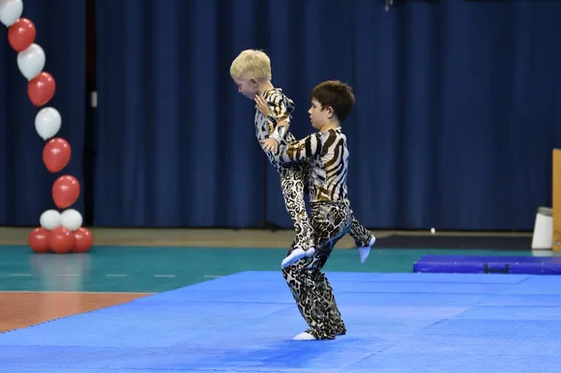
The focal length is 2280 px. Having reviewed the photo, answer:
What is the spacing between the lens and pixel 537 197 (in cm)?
2317

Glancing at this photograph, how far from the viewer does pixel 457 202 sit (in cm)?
2347

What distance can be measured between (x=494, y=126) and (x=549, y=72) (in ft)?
2.68

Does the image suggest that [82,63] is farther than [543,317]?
Yes

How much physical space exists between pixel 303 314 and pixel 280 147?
0.78m

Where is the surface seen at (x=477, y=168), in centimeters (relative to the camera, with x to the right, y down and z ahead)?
(201, -18, 2331)

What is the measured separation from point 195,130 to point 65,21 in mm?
1895

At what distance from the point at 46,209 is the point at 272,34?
10.9 feet

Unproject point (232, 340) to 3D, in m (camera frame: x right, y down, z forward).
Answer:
(-0.21, 0.66, 9.76)

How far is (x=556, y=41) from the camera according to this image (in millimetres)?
22795

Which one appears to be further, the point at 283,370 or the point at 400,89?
the point at 400,89

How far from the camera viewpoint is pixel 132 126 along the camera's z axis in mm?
24829

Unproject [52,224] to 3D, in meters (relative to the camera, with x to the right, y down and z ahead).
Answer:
(-1.95, 0.33, 19.52)

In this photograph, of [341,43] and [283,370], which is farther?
[341,43]

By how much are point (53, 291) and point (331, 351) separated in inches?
203

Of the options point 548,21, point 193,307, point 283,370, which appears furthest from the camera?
point 548,21

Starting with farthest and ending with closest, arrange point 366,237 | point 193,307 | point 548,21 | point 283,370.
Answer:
point 548,21
point 193,307
point 366,237
point 283,370

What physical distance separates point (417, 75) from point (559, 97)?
60.7 inches

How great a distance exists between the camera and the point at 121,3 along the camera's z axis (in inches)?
971

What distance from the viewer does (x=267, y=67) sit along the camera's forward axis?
9.90 meters

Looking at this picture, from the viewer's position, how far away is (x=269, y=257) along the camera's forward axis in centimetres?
1859

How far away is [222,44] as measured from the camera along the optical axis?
960 inches

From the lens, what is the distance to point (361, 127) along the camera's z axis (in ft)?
78.1
